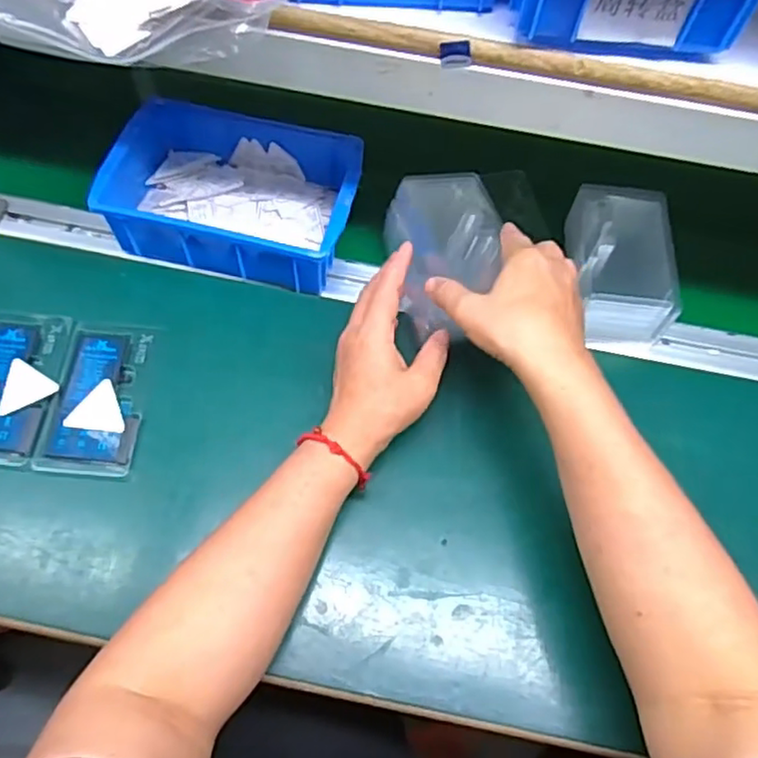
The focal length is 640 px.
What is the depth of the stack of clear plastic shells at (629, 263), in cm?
55.1
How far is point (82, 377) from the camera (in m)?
0.498
